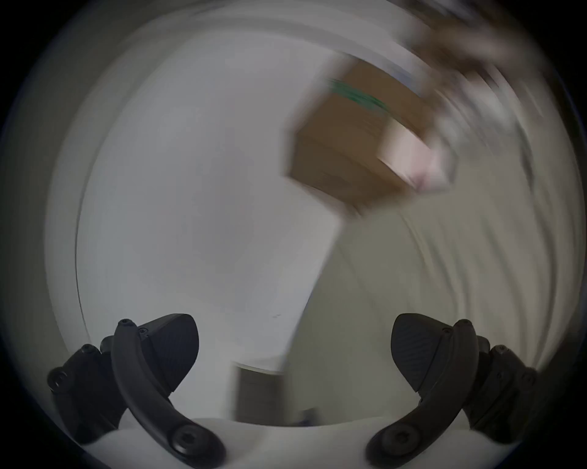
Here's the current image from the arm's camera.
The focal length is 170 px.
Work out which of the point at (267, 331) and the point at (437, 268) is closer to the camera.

point at (437, 268)

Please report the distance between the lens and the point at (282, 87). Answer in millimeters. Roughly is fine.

1062

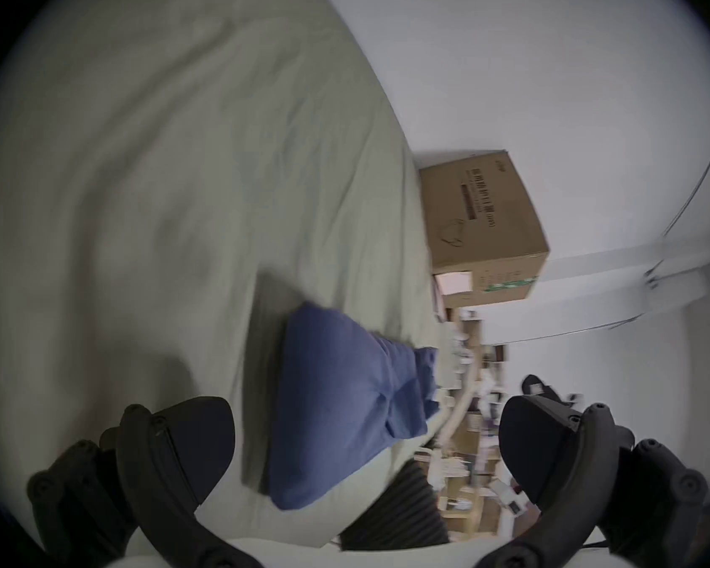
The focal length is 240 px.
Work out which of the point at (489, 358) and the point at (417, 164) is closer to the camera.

point at (417, 164)

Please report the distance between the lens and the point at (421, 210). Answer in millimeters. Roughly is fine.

916

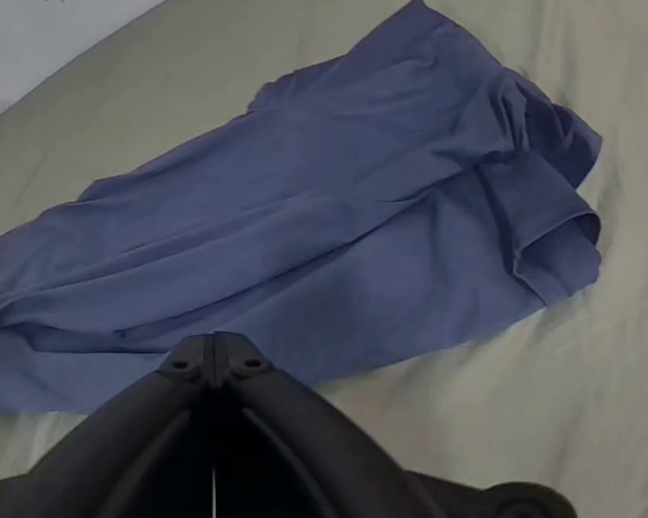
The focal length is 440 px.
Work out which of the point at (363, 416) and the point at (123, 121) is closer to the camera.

point at (363, 416)

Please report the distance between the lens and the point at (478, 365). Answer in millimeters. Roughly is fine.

247

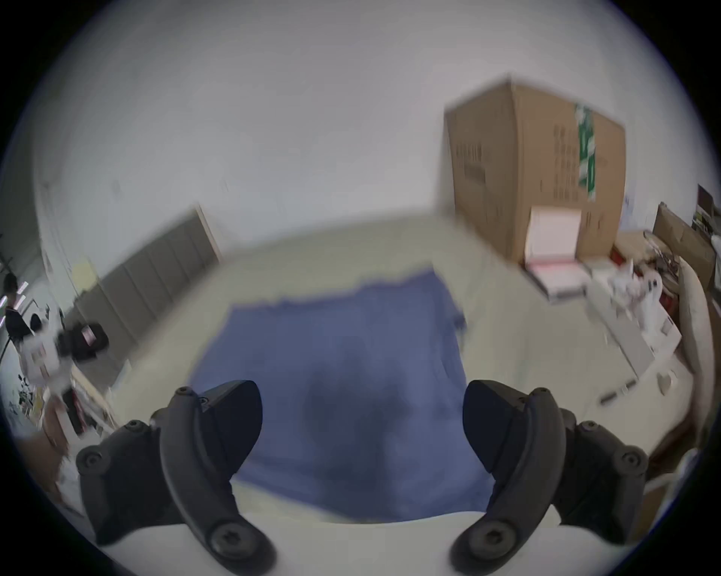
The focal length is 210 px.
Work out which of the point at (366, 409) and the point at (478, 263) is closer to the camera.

point at (366, 409)

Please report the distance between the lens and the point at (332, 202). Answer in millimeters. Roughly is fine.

1059

